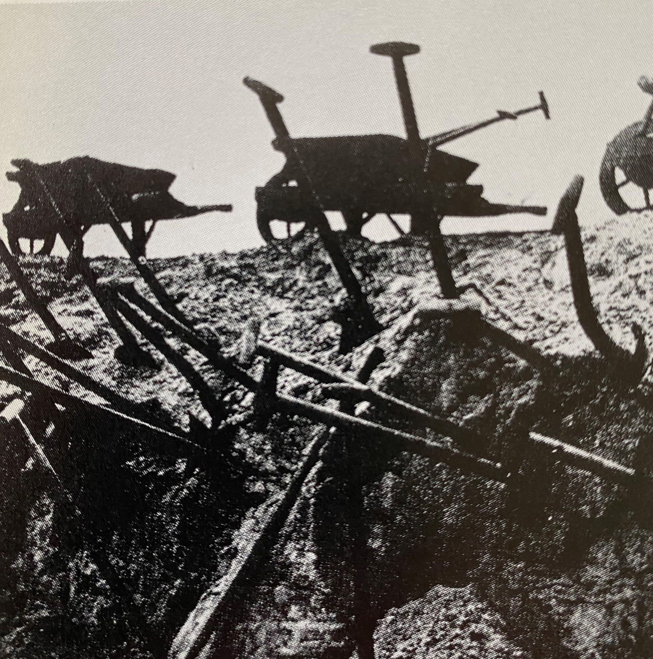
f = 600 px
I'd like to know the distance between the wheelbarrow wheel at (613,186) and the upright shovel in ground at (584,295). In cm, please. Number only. 57
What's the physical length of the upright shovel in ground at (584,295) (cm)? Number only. 91
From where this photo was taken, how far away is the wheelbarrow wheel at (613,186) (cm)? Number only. 288
